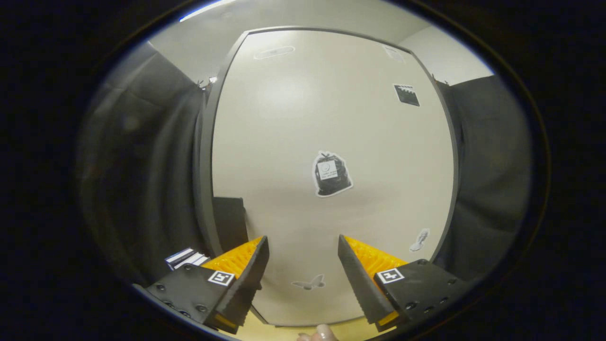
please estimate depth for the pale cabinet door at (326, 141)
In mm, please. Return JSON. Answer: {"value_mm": 131}
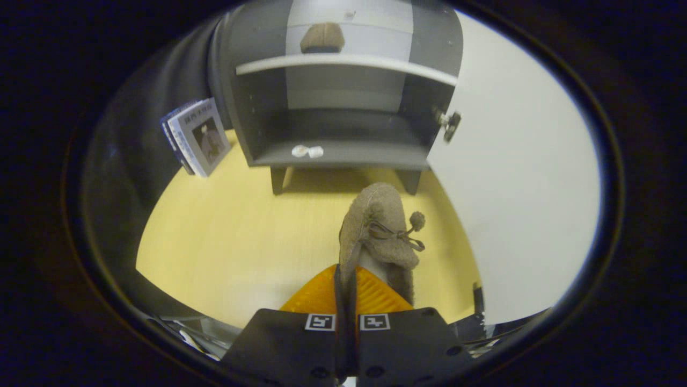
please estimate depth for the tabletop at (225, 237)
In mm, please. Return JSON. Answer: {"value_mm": 304}
